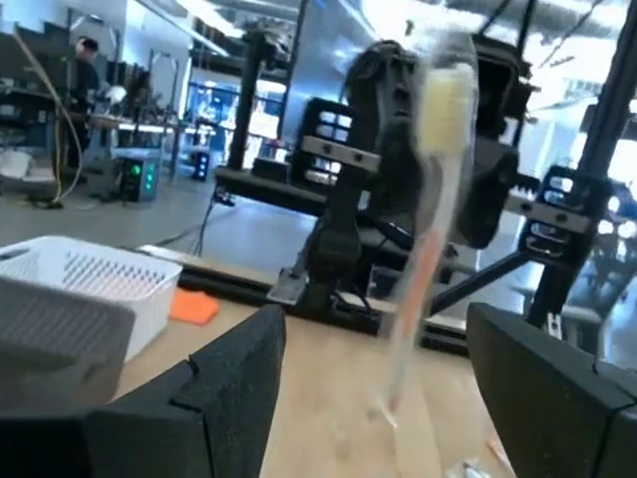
Please determine how far apart the surface at (250,222) and the surface at (377,445) are. Answer in a sentence.
As the crow flies, the surface at (250,222) to the surface at (377,445) is 181.6 inches.

From this vantage point, how far off is the surface at (377,445)? Answer in a sentence.
The surface at (377,445) sits 17.2 inches from the camera.

The surface at (401,169): less than 13 inches from camera?
yes

How far from the camera would you say the surface at (589,165) is? Answer in a sentence.
The camera sees the surface at (589,165) at a depth of 24.1 inches.

